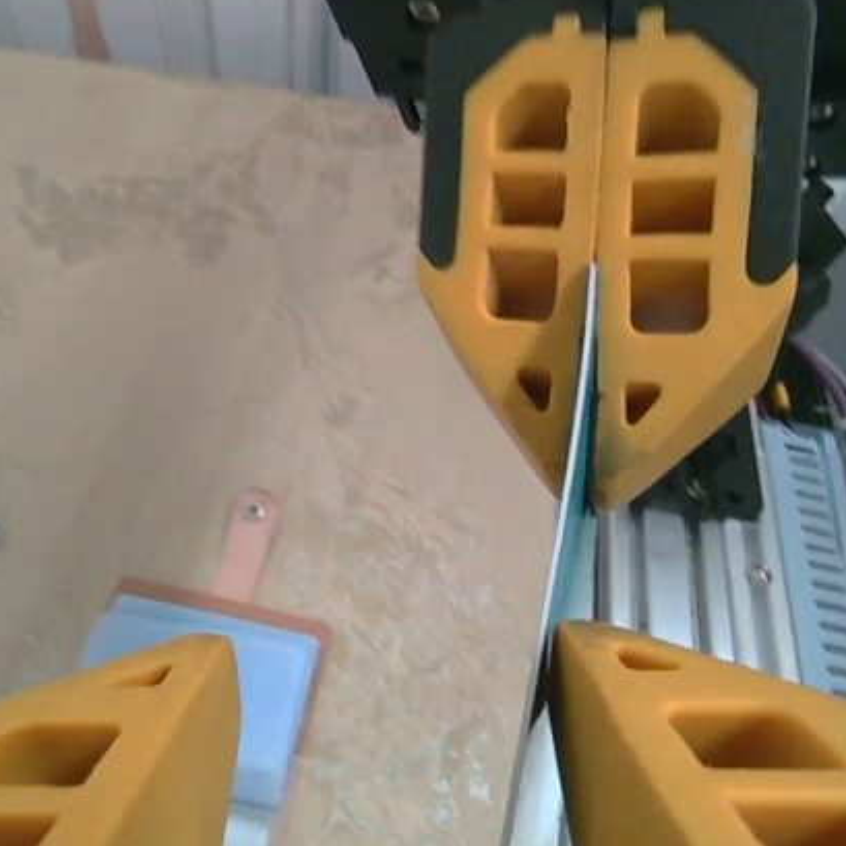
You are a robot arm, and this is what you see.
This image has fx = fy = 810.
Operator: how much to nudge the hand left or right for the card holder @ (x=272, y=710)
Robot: Just about 4.8 centimeters left.
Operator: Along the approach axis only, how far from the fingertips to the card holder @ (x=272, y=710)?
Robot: Around 17.3 centimeters to go.
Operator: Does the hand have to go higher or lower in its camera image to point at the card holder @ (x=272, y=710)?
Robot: Go down.
